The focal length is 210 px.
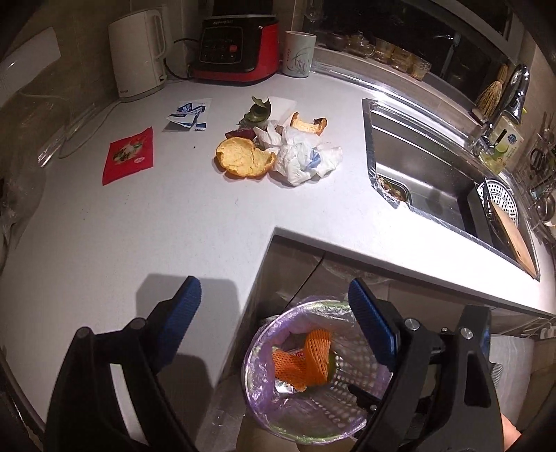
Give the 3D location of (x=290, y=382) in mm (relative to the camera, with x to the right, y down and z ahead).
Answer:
(38, 365, 407)

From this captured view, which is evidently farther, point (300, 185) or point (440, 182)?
point (440, 182)

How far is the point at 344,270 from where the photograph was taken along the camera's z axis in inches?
11.44

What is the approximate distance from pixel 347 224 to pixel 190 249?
17.9cm

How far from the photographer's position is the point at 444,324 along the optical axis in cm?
35.7

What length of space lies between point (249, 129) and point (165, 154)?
0.440ft

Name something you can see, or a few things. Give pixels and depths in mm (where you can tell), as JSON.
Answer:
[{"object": "red appliance", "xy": [236, 45], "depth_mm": 355}, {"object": "kettle", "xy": [138, 52]}, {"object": "steel sink", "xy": [427, 173], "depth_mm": 571}, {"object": "orange peel", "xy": [245, 158], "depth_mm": 268}, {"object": "bin", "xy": [253, 399], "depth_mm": 245}, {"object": "torn blue-and-white wrapper", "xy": [187, 116], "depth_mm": 327}]

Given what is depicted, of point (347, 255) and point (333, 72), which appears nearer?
point (347, 255)

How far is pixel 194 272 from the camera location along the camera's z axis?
0.650 feet

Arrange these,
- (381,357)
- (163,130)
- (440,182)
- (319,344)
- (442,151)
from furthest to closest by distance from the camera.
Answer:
1. (440,182)
2. (442,151)
3. (319,344)
4. (163,130)
5. (381,357)

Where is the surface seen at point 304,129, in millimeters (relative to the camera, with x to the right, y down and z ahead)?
(50, -158, 320)

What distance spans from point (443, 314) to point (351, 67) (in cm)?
71.3

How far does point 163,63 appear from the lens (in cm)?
39.1

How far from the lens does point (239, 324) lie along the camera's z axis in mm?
177

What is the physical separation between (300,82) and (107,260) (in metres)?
0.580

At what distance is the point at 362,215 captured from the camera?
0.253 meters

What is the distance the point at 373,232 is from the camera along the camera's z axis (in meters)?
0.242

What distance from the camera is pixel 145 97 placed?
411 mm
